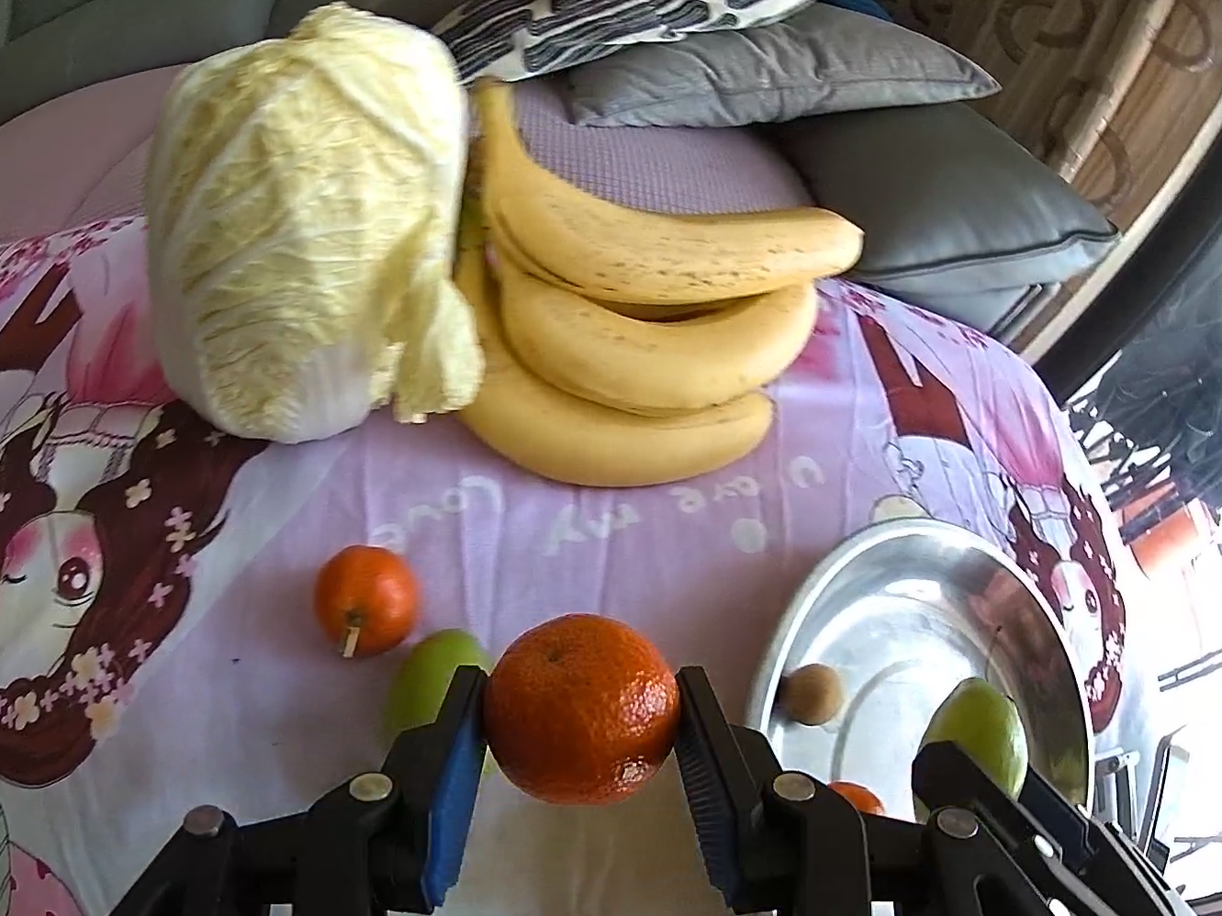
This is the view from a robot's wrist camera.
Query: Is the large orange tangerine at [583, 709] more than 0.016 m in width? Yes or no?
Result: Yes
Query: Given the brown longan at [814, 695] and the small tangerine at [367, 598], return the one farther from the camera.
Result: brown longan
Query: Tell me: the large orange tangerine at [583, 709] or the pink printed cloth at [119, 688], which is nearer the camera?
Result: large orange tangerine
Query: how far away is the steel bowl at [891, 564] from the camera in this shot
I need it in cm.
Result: 23.3
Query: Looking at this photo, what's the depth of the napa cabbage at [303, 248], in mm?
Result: 117
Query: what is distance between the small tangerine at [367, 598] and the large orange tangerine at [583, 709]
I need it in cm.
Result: 10.1
